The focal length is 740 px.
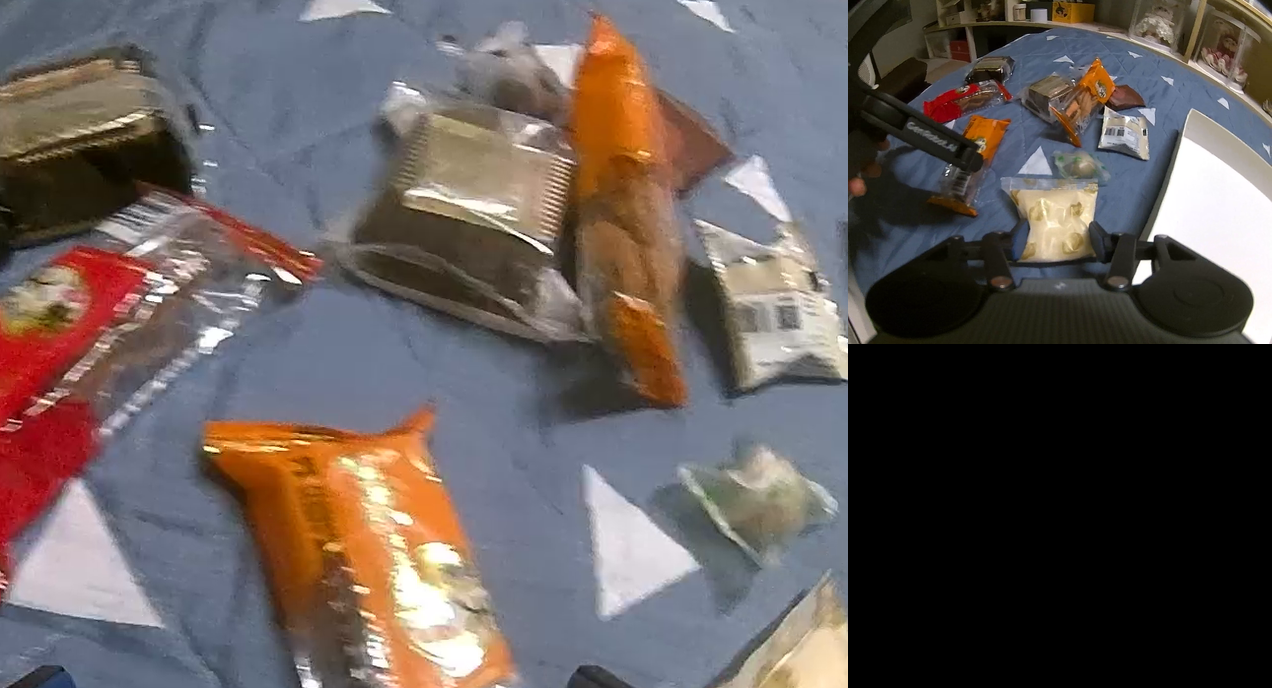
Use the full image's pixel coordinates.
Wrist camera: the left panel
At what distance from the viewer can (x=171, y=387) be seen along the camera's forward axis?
0.632 ft

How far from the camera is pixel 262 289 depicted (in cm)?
21.2

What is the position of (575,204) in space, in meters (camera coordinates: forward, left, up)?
(0.229, -0.048, 0.045)

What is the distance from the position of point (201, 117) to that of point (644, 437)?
0.616 feet

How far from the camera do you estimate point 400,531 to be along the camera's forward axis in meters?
0.155

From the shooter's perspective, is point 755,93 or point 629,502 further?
point 755,93

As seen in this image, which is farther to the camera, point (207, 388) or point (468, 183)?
point (468, 183)

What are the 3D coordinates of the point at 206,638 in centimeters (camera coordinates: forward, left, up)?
(15.4, 5.0, -6.7)

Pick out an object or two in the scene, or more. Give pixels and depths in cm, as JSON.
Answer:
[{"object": "long orange packet", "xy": [380, 572], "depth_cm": 14.7}]

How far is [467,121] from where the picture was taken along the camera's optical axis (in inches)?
9.33

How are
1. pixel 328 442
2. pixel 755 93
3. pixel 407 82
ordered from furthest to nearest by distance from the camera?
pixel 755 93 → pixel 407 82 → pixel 328 442

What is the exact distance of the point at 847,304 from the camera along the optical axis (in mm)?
282

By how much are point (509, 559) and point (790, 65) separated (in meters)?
0.362

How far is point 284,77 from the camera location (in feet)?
0.901

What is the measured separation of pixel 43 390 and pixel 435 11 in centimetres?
25.3

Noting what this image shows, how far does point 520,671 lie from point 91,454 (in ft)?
0.403

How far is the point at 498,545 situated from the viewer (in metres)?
0.187

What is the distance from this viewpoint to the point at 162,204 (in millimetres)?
198
